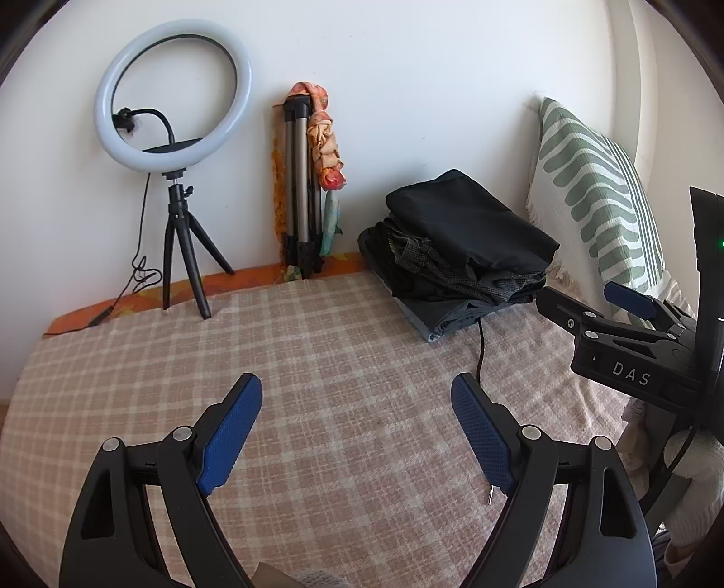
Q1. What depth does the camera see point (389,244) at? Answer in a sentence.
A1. The distance from the camera to point (389,244) is 441 millimeters.

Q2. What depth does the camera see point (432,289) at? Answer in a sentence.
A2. The distance from the camera to point (432,289) is 344 millimeters.

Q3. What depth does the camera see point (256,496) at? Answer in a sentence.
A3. The distance from the camera to point (256,496) is 189 millimeters.

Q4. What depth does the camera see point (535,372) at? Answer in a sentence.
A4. The distance from the camera to point (535,372) is 310 millimeters.

